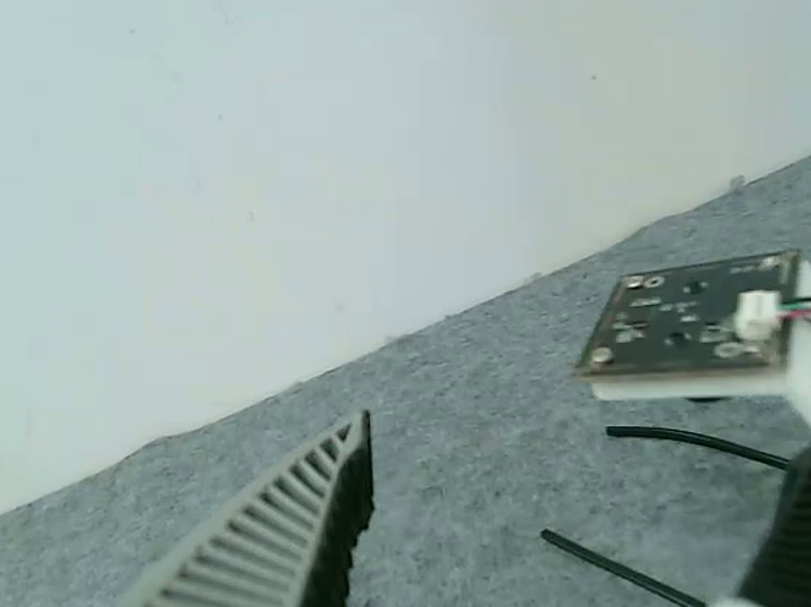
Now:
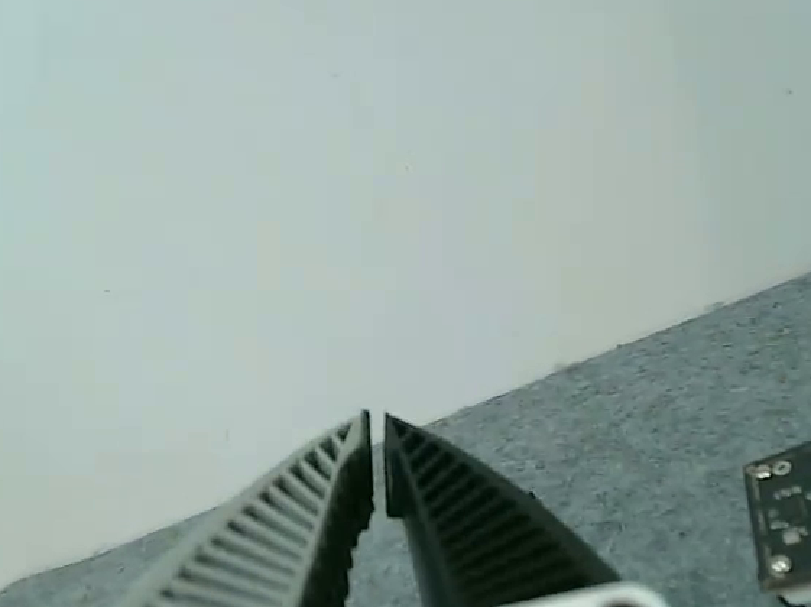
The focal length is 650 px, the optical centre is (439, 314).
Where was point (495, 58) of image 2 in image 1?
[315, 23]
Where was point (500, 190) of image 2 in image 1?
[326, 161]
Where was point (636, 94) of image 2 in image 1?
[457, 70]
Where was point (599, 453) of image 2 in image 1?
[425, 421]
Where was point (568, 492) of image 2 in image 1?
[395, 461]
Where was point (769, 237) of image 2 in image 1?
[579, 213]
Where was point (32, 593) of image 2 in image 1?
out of view
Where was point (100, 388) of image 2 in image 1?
out of view
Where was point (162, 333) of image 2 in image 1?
out of view
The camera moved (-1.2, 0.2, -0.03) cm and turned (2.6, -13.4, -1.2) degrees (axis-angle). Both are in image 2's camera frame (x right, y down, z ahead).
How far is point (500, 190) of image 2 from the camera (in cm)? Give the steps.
In image 1: (326, 161)
Lens distortion: small
Without the rotation = (326, 161) rotated by (-2.6, 13.4, 1.2) degrees = (482, 193)
Disparity in x = 482 - 500 = -18 px
Pixels from centre = 482 - 439 = 43 px
Depth = (focal length × move right - pixels from centre × move ahead) / disparity = (650 × (-1.2) - 43 × (-0.03)) / (-18) = (-780 - (-1.29)) / (-18) = -778.71 / (-18) = 43.3 cm
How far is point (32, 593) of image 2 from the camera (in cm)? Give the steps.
In image 1: out of view, so can't triangulate
Depth ≈ 49.1 cm
